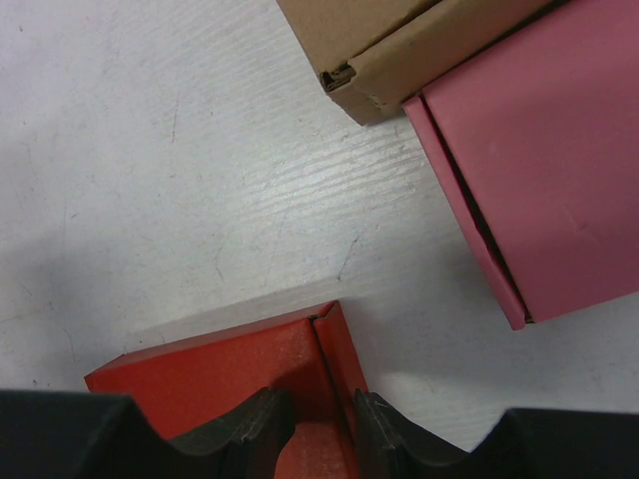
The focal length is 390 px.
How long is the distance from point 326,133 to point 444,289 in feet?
0.240

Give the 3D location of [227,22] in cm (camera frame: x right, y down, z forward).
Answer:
(-3.5, -8.4, 15.2)

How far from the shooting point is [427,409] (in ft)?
0.513

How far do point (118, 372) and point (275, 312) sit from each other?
0.246 feet

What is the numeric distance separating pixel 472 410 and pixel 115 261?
17.4 cm

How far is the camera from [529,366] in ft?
0.463

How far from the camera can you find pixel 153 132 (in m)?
0.172

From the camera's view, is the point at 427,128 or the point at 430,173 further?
the point at 430,173

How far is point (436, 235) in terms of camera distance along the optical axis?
0.467 ft

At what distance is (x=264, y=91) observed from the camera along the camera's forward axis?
0.500ft

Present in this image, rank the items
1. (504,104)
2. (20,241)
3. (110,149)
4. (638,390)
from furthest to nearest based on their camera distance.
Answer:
(20,241) → (110,149) → (638,390) → (504,104)

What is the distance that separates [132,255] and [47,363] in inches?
3.87

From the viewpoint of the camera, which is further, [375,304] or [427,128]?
[375,304]

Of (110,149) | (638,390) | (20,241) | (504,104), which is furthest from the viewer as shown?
(20,241)

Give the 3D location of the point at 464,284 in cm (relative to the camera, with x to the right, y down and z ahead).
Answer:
(5.4, 1.7, 14.3)

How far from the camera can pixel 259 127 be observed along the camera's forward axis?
0.512ft

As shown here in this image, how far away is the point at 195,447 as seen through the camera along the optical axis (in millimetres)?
75

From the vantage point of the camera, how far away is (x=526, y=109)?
103 mm

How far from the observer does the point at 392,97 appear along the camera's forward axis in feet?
0.364

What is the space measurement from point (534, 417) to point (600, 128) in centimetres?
9.3

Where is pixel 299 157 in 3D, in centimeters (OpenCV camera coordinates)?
(-0.7, -3.2, 15.3)

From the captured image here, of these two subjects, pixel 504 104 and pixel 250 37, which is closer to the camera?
pixel 504 104

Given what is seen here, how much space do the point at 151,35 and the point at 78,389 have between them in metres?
0.194
